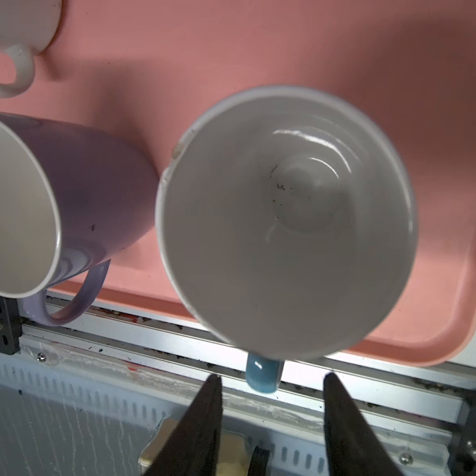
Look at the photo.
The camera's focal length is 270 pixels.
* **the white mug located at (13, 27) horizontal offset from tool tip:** left 0.16 meters
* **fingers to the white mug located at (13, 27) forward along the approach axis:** 0.14 meters
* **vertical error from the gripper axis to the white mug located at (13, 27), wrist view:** up 0.12 meters
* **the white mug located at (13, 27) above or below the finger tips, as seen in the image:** above
